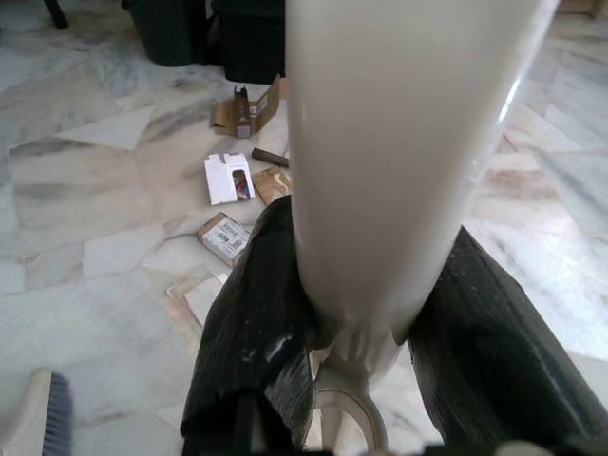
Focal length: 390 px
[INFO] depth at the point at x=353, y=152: 7 centimetres
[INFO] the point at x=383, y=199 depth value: 7 centimetres
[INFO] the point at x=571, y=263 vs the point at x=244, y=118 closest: the point at x=571, y=263
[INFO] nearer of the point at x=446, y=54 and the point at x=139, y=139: the point at x=446, y=54
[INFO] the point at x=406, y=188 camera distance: 7 centimetres
